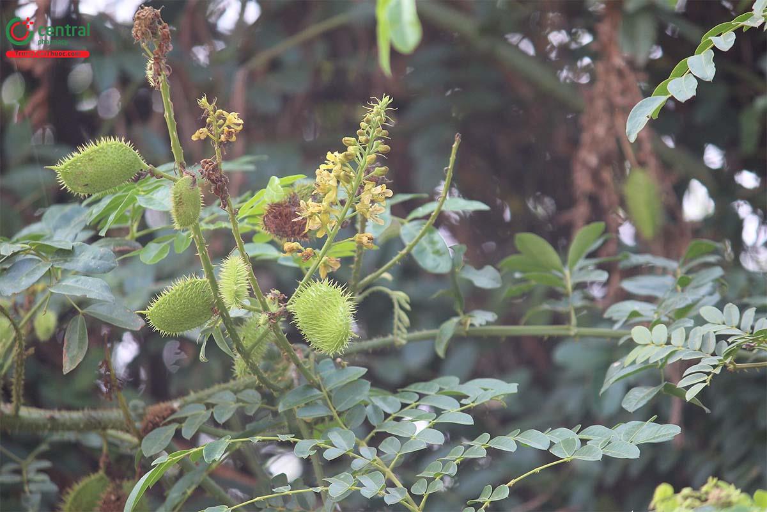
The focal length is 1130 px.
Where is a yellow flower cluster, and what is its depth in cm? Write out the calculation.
Location: (351, 177)
Edge pixels: (321, 265), (390, 97)
Apparent size = √((390 - 321)² + (265 - 97)²) = 182 px
Actual size ≈ 11.8 cm
Distance = focal length · actual size / apparent size = 1130 · 11.8 / 182 = 73.3 cm
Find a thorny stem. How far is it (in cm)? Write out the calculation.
Location: (201, 240)
Edge pixels: (160, 77), (272, 390)
Apparent size = √((272 - 160)² + (390 - 77)²) = 332 px
Actual size ≈ 21.3 cm
Distance = focal length · actual size / apparent size = 1130 · 21.3 / 332 = 72.5 cm
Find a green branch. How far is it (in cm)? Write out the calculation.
Location: (496, 332)
Edge pixels: (346, 349), (629, 332)
Apparent size = √((629 - 346)² + (349 - 332)²) = 284 px
Actual size ≈ 23.1 cm
Distance = focal length · actual size / apparent size = 1130 · 23.1 / 284 = 91.9 cm
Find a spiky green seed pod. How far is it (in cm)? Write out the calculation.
Location: (99, 166)
Edge pixels: (57, 176), (140, 155)
Apparent size = √((140 - 57)² + (176 - 155)²) = 86 px
Actual size ≈ 5.8 cm
Distance = focal length · actual size / apparent size = 1130 · 5.8 / 86 = 76.2 cm
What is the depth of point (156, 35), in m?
0.719
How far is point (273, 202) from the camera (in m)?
0.794
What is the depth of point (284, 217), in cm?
77.8
